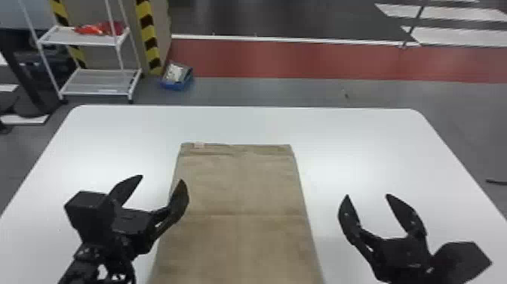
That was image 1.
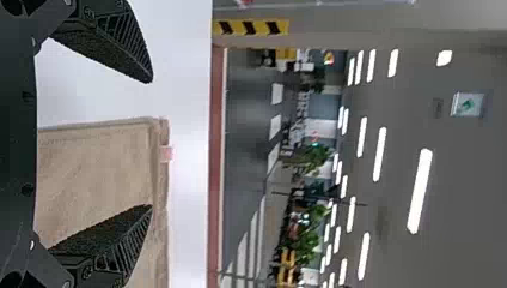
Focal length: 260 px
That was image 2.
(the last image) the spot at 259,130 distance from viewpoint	5.21 m
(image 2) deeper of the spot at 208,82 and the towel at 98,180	The spot at 208,82
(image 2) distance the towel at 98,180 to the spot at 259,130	4.93 m
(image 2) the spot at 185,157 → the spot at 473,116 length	3.32 m
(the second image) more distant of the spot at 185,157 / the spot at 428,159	The spot at 428,159
